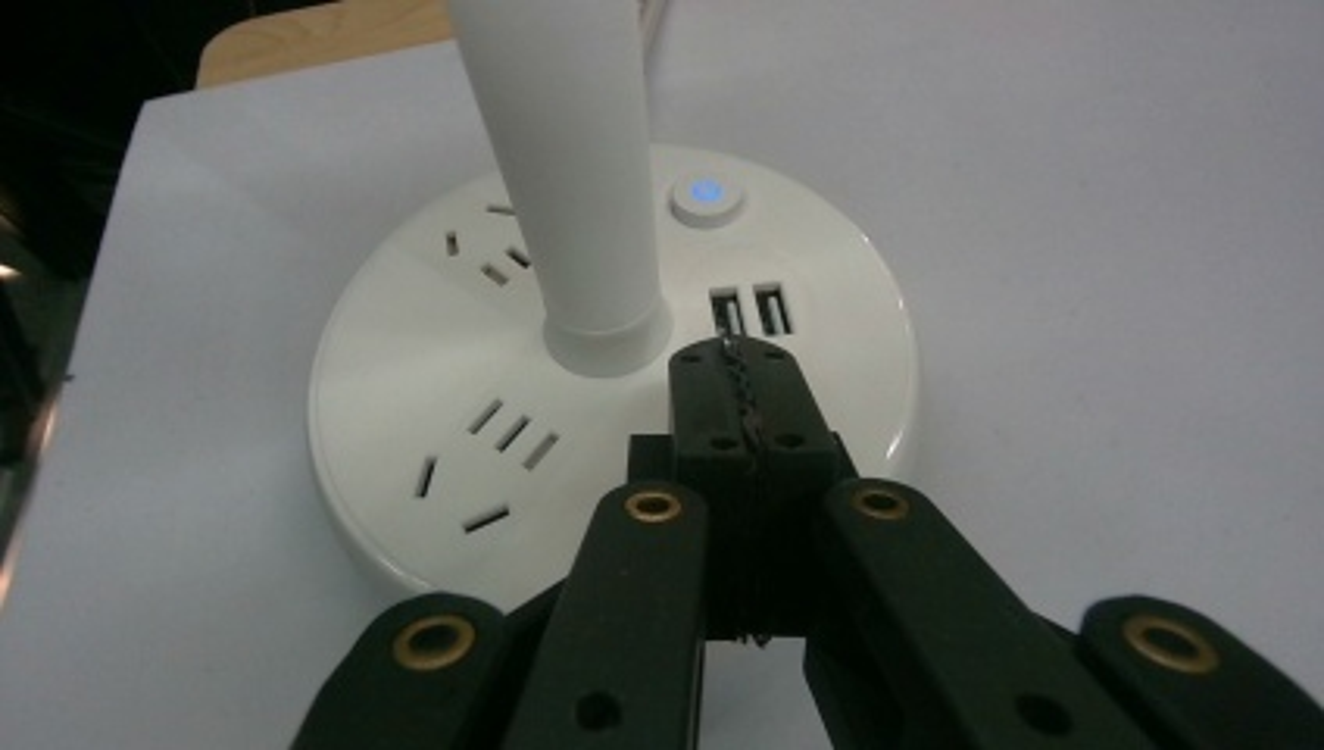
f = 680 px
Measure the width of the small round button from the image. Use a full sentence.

The small round button measures 1.5 centimetres across.

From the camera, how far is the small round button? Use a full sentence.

The distance from the camera to the small round button is 14.5 centimetres.

